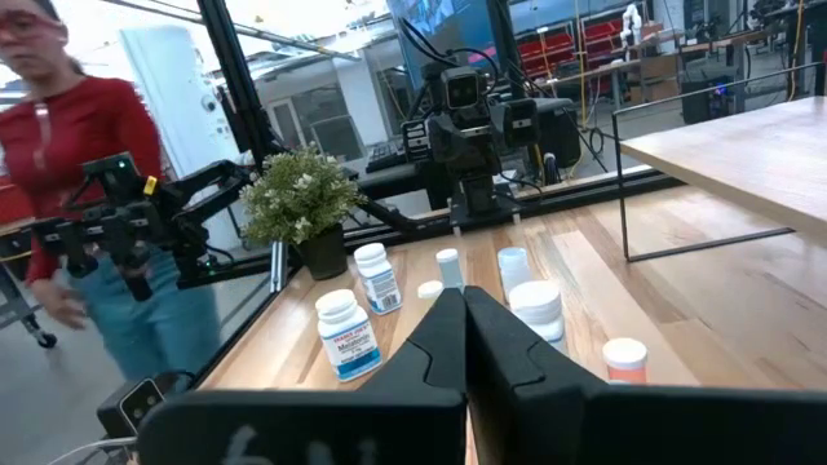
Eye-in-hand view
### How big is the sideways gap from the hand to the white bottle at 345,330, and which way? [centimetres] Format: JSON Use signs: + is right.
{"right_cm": -8.1}

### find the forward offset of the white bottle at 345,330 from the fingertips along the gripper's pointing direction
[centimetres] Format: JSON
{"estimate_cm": 25.6}

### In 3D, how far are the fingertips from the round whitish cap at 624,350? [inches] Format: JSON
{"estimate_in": 8.6}

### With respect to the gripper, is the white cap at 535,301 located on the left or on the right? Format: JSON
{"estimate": "right"}

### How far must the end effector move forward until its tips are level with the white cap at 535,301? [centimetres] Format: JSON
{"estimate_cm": 18.6}

